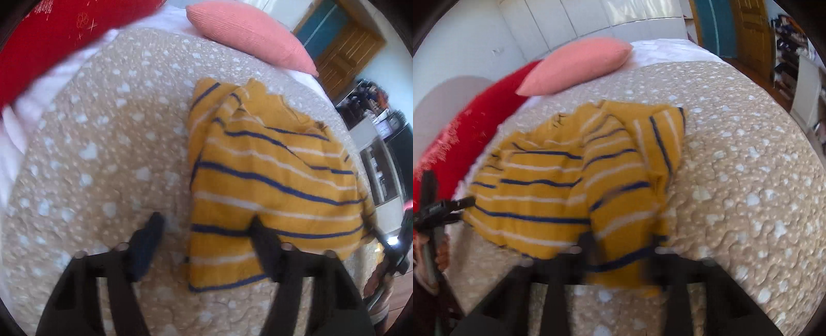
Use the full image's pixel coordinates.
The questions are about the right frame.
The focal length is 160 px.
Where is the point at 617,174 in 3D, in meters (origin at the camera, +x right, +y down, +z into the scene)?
(0.000, -0.003, 0.124)

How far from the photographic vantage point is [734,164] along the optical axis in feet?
0.451

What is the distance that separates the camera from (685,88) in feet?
0.822

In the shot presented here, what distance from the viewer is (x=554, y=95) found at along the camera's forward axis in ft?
1.497

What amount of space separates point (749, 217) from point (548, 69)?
1.925 ft

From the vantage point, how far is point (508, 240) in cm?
13.2

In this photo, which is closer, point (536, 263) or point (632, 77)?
point (536, 263)

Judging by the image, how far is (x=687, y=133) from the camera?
7.25 inches

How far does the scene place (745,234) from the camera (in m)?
0.098

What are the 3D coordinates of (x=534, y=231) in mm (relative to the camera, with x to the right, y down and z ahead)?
(-74, 49, 125)

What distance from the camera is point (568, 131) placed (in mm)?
254

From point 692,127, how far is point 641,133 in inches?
2.97

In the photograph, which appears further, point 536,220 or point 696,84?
point 696,84

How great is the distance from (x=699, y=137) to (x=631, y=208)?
0.137 metres

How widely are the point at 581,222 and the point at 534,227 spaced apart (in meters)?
0.048

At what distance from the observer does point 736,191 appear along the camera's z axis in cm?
12.2

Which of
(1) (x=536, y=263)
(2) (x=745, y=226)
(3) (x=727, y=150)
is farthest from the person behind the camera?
(3) (x=727, y=150)
